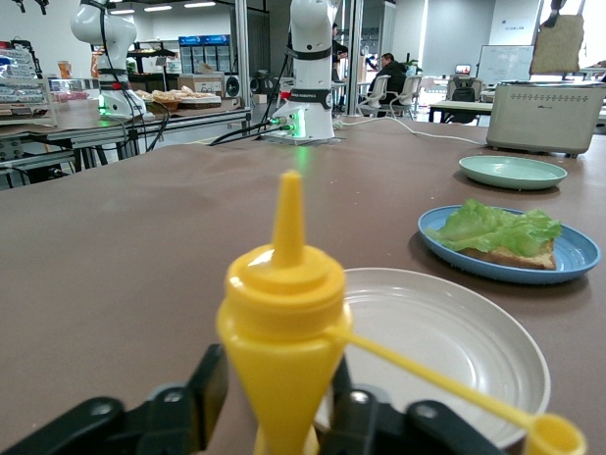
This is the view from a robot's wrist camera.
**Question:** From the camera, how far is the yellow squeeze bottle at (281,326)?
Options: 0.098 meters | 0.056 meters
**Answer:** 0.098 meters

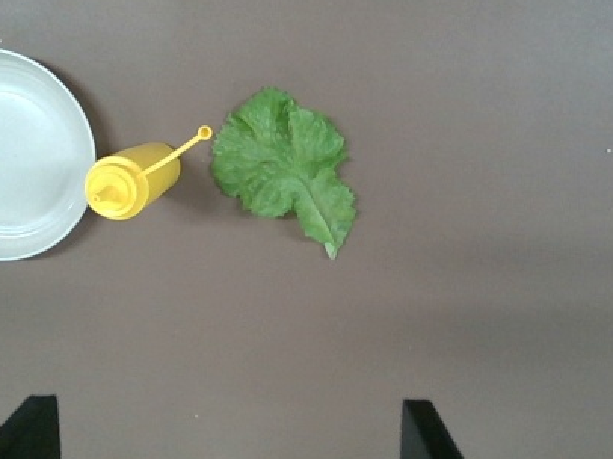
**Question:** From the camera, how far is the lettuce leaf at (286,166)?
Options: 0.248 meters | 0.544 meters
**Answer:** 0.544 meters

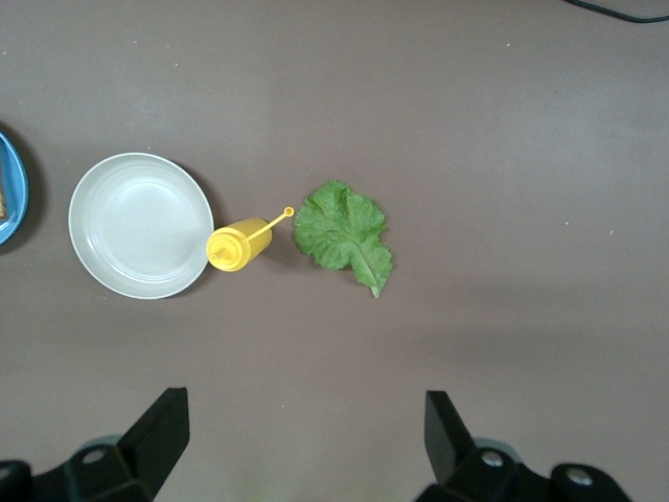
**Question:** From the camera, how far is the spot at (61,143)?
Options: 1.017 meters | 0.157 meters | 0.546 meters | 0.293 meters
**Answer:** 0.546 meters

